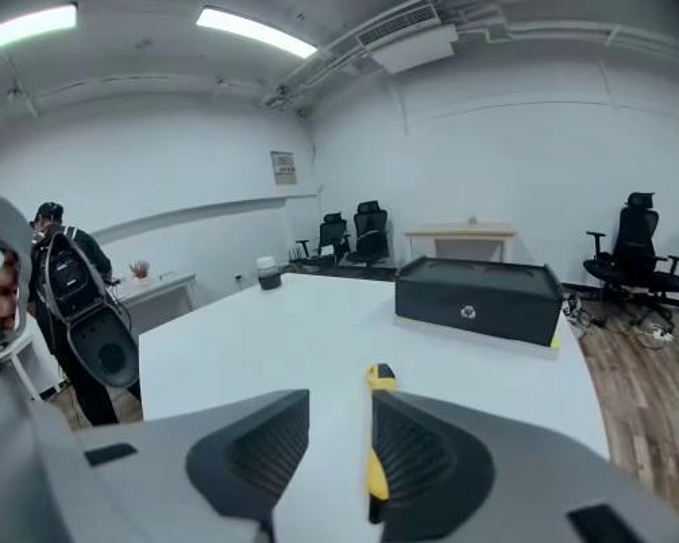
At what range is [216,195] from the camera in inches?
98.38

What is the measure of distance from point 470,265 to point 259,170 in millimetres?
3376

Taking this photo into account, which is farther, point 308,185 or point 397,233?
point 308,185

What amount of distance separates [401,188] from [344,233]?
111.5 centimetres

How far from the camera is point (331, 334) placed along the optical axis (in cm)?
34.1

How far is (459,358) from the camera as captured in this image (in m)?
0.227

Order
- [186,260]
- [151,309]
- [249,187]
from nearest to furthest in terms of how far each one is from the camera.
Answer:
[151,309] < [186,260] < [249,187]

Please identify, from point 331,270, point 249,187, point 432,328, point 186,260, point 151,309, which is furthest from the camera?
point 331,270

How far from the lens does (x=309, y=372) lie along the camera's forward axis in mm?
254

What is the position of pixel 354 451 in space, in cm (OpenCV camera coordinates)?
(1.4, 15.8, 14.0)

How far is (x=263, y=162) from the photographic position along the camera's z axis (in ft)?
9.724

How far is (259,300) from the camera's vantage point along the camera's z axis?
58.2cm

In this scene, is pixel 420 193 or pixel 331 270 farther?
pixel 331 270

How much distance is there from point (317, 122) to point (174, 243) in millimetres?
3156

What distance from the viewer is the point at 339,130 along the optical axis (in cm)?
312.1

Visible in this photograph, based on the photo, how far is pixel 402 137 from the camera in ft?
8.341

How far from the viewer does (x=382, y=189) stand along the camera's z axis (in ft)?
9.788

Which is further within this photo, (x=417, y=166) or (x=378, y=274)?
(x=378, y=274)

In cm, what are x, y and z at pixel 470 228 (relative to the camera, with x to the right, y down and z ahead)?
(118.2, -40.2, 166.4)

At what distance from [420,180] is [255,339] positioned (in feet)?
9.582

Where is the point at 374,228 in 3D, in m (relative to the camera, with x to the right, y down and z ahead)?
(0.518, -0.631, 2.968)

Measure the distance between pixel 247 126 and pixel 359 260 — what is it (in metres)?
2.708

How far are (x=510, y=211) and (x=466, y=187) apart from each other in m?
0.619
